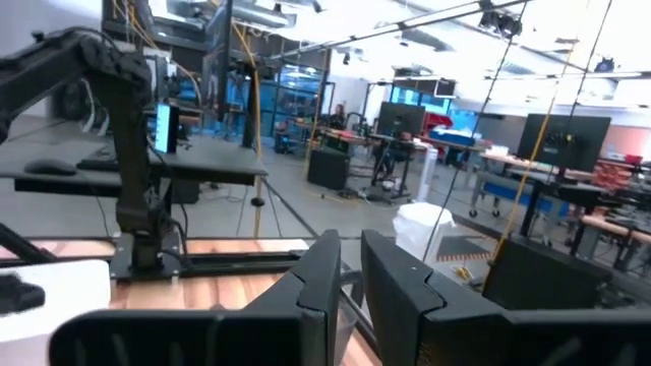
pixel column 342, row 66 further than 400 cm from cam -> yes
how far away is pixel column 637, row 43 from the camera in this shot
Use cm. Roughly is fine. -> Somewhere near 387 cm.
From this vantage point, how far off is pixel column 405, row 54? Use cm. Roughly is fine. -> Somewhere near 525 cm.
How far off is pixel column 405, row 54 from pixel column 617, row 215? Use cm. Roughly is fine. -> roughly 387 cm
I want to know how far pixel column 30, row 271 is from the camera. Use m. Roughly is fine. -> Estimated at 0.48 m.
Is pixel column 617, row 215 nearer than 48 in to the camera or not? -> no
